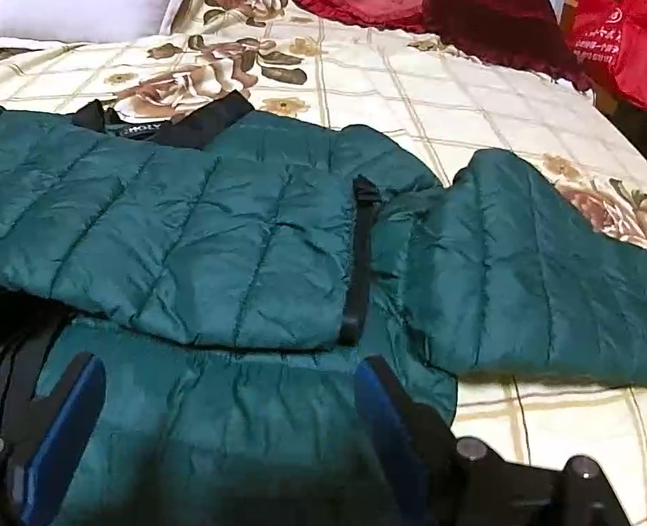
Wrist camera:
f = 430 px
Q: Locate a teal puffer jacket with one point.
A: [133, 226]
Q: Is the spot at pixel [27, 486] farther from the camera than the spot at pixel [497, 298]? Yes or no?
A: no
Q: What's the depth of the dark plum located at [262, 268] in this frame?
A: not in frame
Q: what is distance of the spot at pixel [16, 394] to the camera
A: 15.6 cm
